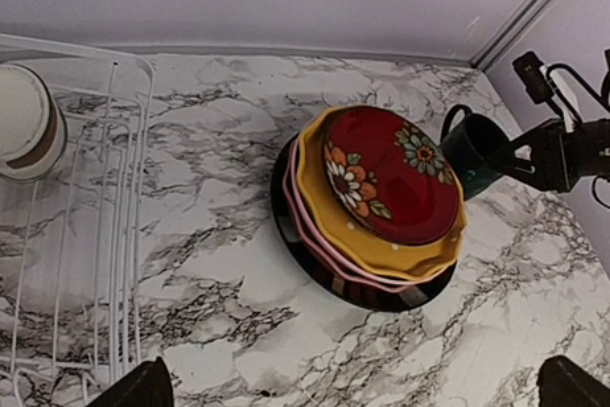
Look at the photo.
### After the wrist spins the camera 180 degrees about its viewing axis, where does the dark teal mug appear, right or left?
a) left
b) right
a)

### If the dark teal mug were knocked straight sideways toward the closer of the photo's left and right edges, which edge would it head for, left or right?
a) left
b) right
b)

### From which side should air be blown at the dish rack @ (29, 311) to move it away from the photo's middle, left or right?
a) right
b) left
a)

